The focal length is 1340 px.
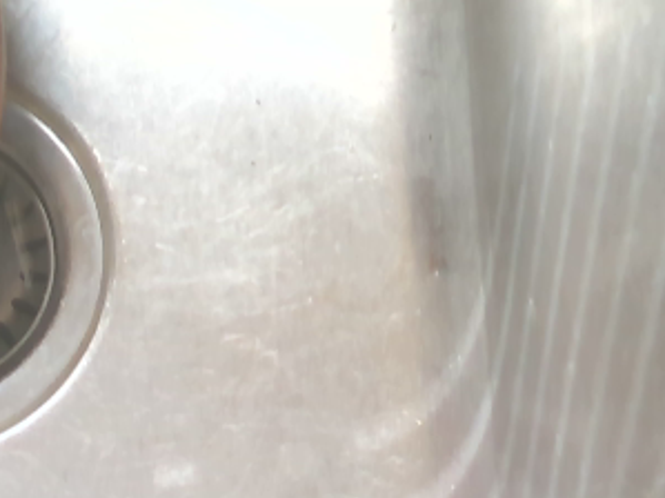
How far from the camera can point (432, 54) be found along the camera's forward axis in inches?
15.26

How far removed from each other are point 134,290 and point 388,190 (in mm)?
78

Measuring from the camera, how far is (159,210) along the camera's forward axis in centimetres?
38.5

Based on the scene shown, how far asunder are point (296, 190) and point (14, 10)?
9.7 cm

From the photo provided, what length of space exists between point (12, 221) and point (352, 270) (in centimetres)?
9.8

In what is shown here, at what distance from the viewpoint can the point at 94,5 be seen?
1.270 feet

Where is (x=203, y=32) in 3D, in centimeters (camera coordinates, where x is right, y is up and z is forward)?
(-3.7, 6.3, 38.7)

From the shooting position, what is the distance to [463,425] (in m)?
0.387

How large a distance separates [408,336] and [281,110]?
7.5 centimetres

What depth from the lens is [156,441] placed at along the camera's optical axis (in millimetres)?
381

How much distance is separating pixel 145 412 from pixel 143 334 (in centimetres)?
2.2

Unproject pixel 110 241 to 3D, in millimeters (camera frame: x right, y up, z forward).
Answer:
(-64, 2, 386)

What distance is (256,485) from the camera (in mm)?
382

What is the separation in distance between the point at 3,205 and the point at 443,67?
0.431ft

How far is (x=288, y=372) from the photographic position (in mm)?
384

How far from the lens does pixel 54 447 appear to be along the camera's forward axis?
1.245ft

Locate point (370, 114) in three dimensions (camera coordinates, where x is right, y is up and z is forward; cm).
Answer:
(1.1, 3.9, 38.9)

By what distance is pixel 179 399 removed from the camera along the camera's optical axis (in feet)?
1.253
